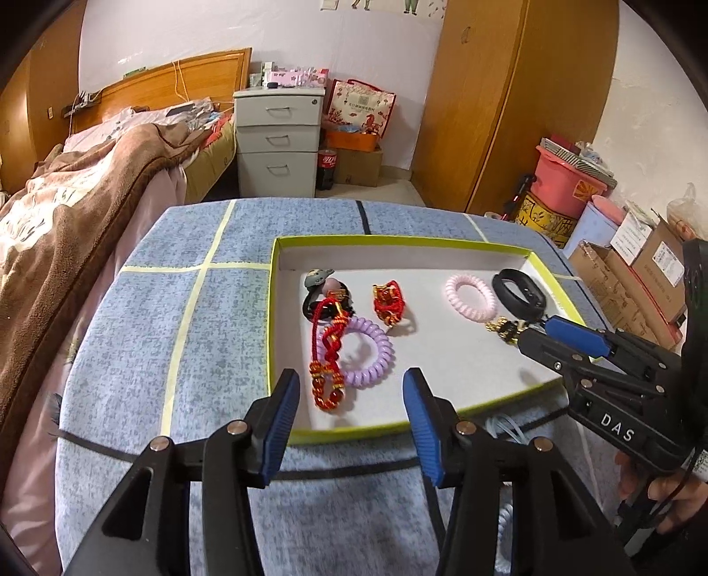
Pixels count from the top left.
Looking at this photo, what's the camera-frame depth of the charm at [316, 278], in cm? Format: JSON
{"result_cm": 20.5}
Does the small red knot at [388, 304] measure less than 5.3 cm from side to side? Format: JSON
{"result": true}
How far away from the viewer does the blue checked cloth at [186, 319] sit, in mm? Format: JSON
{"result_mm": 177}
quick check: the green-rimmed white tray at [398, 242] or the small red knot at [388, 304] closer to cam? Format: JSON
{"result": "small red knot"}
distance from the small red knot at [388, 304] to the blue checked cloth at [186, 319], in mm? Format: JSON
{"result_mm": 152}
